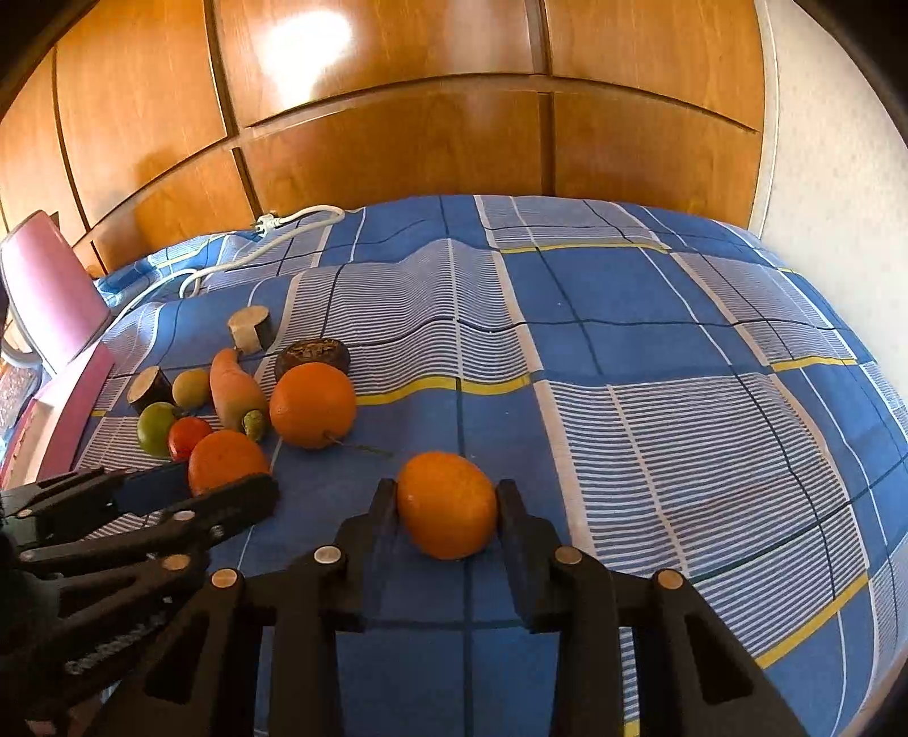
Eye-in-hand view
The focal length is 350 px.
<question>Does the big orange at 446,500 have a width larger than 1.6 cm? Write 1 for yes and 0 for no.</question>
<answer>1</answer>
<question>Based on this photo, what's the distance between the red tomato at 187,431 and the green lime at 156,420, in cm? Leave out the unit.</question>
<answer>3.0</answer>
